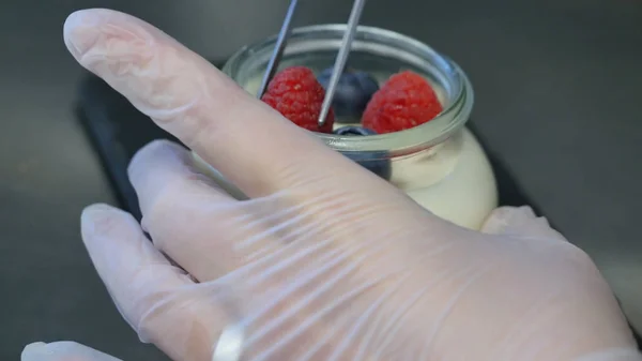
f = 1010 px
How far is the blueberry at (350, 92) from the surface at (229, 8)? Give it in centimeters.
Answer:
Close to 15.0 cm.
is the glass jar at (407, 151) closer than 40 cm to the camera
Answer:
yes
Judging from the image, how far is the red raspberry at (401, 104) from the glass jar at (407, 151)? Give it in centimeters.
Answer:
They're about 1.6 cm apart.
